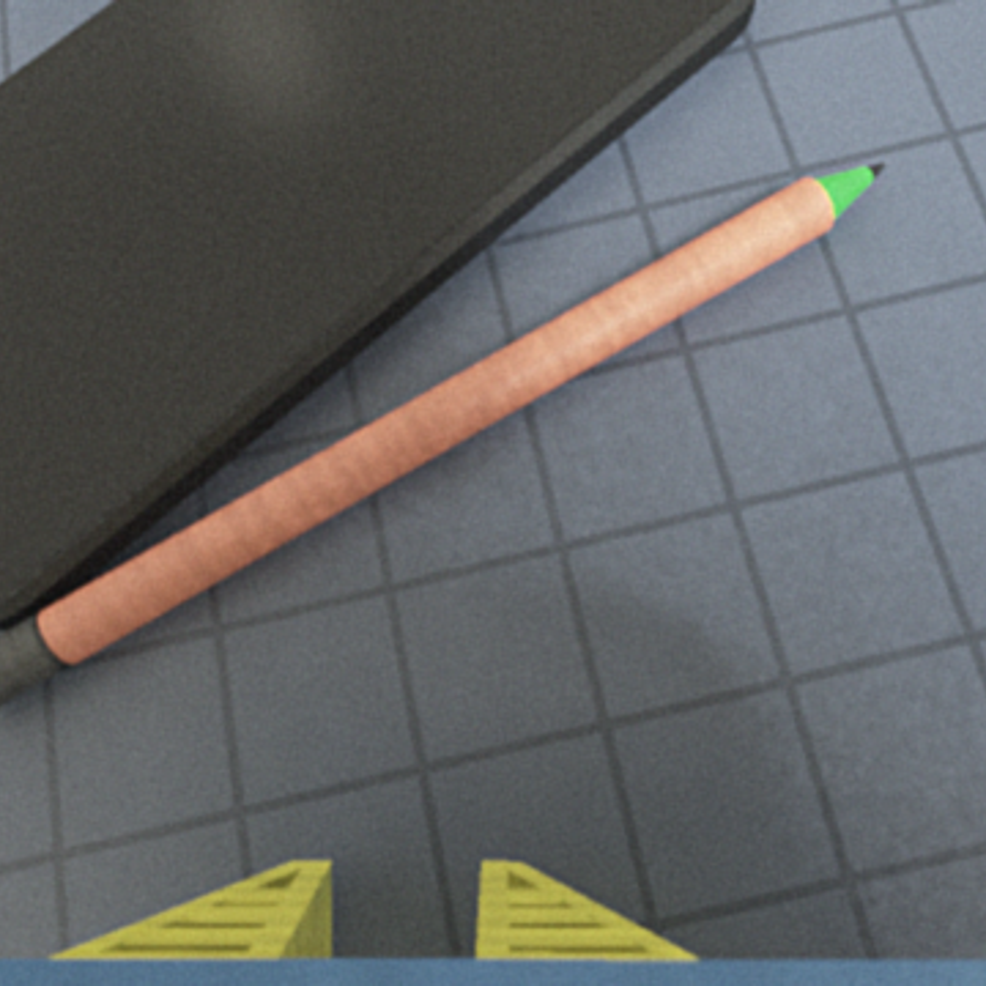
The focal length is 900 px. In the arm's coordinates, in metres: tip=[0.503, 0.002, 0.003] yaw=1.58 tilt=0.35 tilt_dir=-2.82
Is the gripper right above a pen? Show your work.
Pen: pixel (393, 445)
Going straight down, the gripper lands at: (412, 907)
Offset right in the image ≈ -0.003 m
Offset up in the image ≈ 0.055 m
Image right, in the arm's axes = (cos(yaw), sin(yaw)) = (cos(1.58), sin(1.58)) = (-0.009, 1.000)
Image up, in the arm's axes = (-sin(yaw), cos(yaw)) = (-1.000, -0.009)
Move = offset right × image right + offset up × image up = -0.003 × (-0.009, 1.000) + 0.055 × (-1.000, -0.009) = (-0.055, -0.003) m
Target = tip + move = (0.503, 0.002) + (-0.055, -0.003) = (0.448, -0.001) m
Length of the move = √((-0.055)² + (-0.003)²) = 0.055 m
Lined up (within 0.02 m)? 0.055 ≥ 0.02, so no
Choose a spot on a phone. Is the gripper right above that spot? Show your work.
Phone: pixel (171, 256)
Going straight down, the gripper lands at: (412, 907)
Offset right in the image ≈ -0.036 m
Offset up in the image ≈ 0.082 m
Image right, in the arm's axes = (cos(yaw), sin(yaw)) = (cos(1.58), sin(1.58)) = (-0.009, 1.000)
Image up, in the arm's axes = (-sin(yaw), cos(yaw)) = (-1.000, -0.009)
Move = offset right × image right + offset up × image up = -0.036 × (-0.009, 1.000) + 0.082 × (-1.000, -0.009) = (-0.082, -0.037) m
Target = tip + move = (0.503, 0.002) + (-0.082, -0.037) = (0.421, -0.035) m
Length of the move = √((-0.082)² + (-0.037)²) = 0.090 m
Lined up (within 0.02 m)? 0.090 ≥ 0.02, so no
